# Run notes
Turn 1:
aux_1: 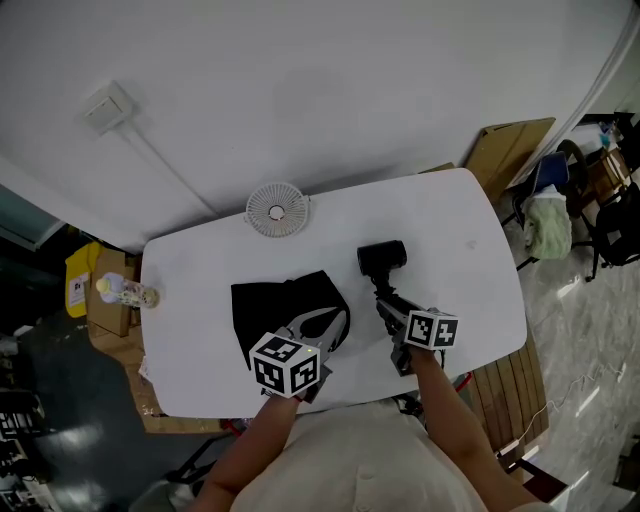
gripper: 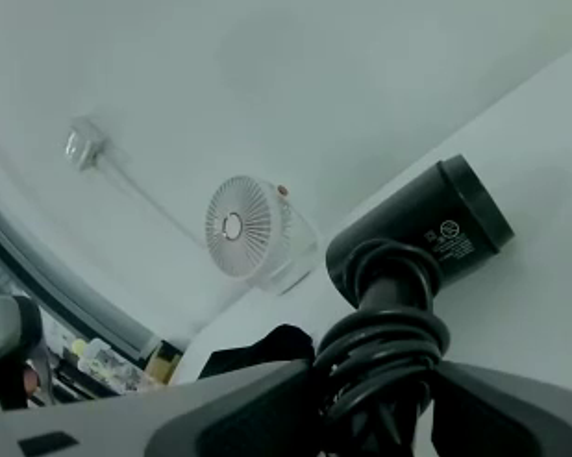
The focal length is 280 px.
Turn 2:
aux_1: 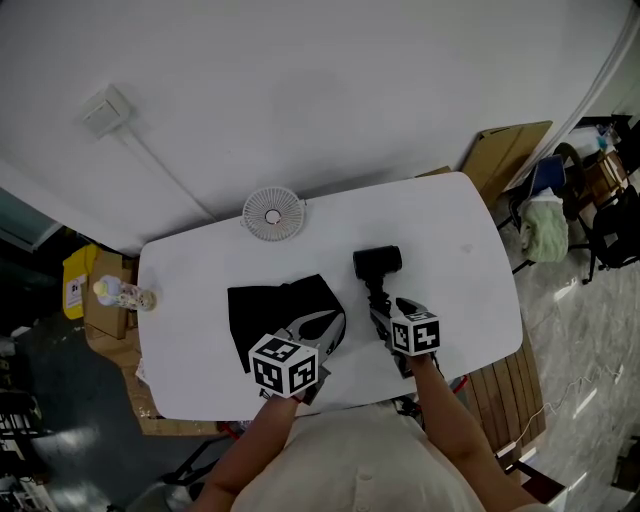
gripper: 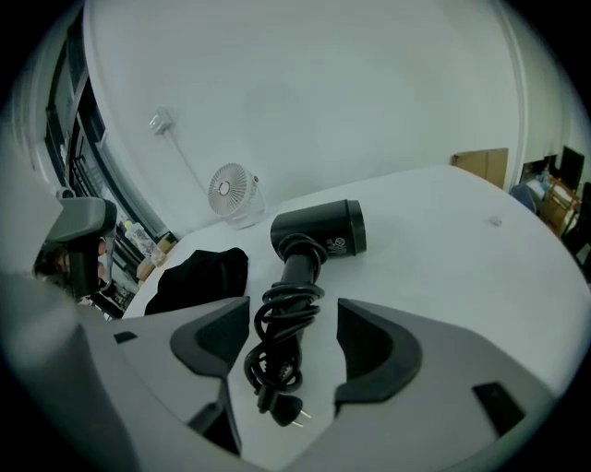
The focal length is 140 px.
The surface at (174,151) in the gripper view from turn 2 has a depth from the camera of 42.0 centimeters.
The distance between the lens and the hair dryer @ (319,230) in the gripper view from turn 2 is 15.7 centimeters.
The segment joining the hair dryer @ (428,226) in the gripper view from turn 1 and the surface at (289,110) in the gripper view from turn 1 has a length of 42.2 centimeters.
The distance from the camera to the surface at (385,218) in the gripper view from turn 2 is 21.6 centimeters.
